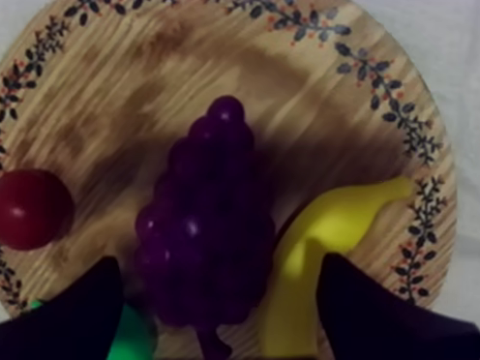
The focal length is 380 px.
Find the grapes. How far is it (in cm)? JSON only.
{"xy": [206, 228], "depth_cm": 16.7}
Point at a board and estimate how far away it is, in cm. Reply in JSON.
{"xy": [130, 82], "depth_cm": 21.0}
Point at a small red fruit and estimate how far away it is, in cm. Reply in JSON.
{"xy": [29, 209], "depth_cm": 19.3}
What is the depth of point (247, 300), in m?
0.176
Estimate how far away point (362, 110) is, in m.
0.186
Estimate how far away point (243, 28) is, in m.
0.189
